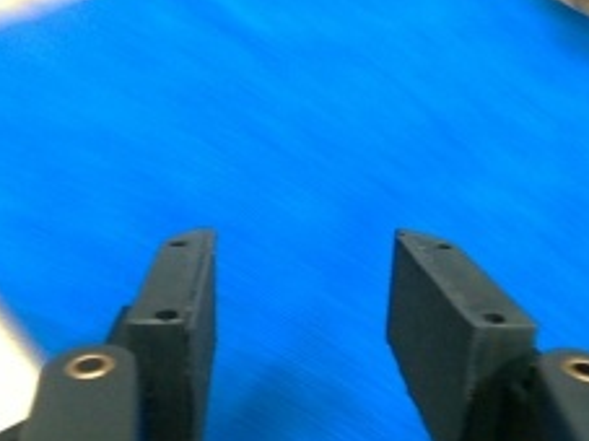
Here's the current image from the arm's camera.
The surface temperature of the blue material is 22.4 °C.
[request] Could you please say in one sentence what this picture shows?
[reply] A dark two-fingered gripper is positioned over a bright blue, cloth-like surface.
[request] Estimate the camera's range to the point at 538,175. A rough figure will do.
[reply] approx. 22 cm
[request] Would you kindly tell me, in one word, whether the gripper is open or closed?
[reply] Open
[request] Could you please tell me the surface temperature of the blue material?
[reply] The surface temperature of the blue material is 22.4 °C.
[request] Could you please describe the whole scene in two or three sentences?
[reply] Two dark grey gripper fingers reach in from the bottom of the view, with a gap between them and nothing held. Behind them, a blurry, bright blue surface that looks like fabric fills most of the picture. Small pale areas show at the upper left and lower left, and a bit of something is just visible in the top right corner.
